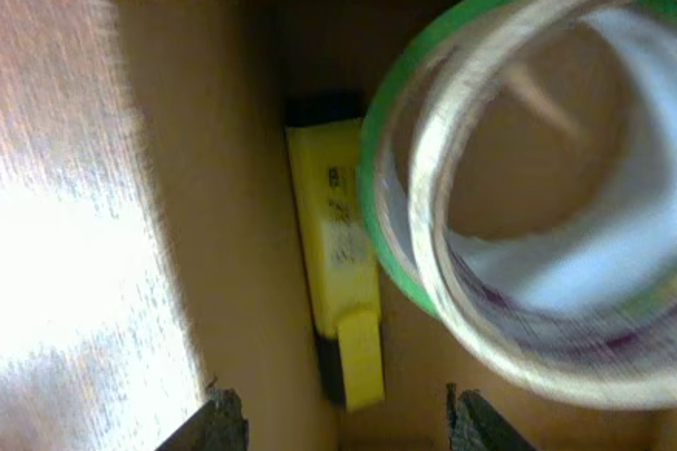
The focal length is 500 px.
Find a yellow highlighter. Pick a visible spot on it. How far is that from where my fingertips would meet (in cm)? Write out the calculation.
Where the fingertips would meet: pixel (348, 415), depth ≈ 9.5 cm
Yellow highlighter: pixel (320, 116), depth ≈ 15.5 cm
Ahead = object depth - fingertip depth = 15.5 - 9.5 = 6.0 cm
Right of the fingertips ≈ -0.9 cm
Down from the fingertips ≈ -7.0 cm
Total distance = √(ahead² + right² + down²) = √(6.0² + (-0.9)² + (-7.0)²) = 9.3 cm
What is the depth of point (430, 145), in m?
0.095
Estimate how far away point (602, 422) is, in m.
0.209
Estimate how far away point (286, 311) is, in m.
0.161
